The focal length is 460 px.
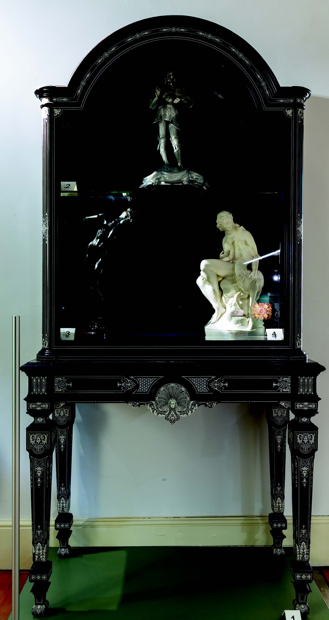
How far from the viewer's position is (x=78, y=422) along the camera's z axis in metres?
2.39

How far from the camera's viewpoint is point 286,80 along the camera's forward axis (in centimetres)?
234

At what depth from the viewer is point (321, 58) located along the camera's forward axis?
234 cm

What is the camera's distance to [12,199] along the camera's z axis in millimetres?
2328

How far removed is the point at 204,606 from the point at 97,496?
0.75m

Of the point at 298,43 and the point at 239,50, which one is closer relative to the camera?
the point at 239,50

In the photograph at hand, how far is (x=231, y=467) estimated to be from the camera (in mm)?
2406

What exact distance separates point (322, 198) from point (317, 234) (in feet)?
0.62

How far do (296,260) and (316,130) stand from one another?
0.87 metres

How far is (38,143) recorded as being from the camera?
7.63 feet

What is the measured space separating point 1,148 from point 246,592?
2.41 meters

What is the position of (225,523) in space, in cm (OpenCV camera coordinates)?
(32, 112, 239)

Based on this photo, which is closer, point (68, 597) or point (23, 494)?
point (68, 597)

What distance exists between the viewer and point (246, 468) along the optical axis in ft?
7.89

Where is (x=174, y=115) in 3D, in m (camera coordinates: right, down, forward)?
(0.05, -0.86, 2.03)

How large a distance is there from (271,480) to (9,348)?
150 centimetres

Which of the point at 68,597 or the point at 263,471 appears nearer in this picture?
the point at 68,597

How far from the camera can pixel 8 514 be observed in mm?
2377

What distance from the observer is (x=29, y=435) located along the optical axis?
1.80 m

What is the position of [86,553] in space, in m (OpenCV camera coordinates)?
(-0.40, 1.24, 2.31)

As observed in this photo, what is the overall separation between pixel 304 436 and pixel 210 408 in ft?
2.14
